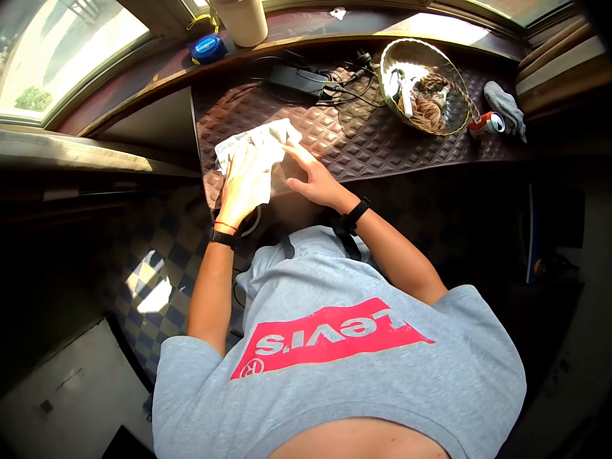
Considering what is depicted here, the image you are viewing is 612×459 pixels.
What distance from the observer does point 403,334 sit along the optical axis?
0.233 meters

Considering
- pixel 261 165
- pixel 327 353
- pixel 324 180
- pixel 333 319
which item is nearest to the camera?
pixel 327 353

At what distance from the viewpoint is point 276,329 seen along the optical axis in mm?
299

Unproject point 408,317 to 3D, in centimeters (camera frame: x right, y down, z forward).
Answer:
(14.5, 12.3, 29.0)

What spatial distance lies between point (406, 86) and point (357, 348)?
543mm

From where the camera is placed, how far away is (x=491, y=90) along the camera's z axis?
43.8cm

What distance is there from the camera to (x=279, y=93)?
19.34 inches

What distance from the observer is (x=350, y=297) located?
32.7 cm

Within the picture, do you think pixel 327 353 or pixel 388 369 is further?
pixel 327 353

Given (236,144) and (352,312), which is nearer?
(352,312)

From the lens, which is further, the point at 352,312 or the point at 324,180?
the point at 324,180

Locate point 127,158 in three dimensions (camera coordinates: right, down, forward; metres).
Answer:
(-0.544, -0.217, 0.540)

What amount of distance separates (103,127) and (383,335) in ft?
2.748

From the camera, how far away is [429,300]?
370mm

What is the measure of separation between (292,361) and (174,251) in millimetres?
1541

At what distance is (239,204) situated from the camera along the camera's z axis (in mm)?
463

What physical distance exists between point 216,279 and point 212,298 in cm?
3.9

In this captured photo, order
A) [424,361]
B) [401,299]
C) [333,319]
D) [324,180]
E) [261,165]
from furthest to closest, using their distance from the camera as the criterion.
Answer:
1. [261,165]
2. [324,180]
3. [401,299]
4. [333,319]
5. [424,361]

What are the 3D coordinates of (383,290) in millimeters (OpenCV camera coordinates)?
(128, 99, 361)

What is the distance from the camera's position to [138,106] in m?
0.441

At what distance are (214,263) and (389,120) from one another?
51.9 centimetres

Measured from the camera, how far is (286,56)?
1.451 ft

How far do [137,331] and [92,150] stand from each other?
201.9cm
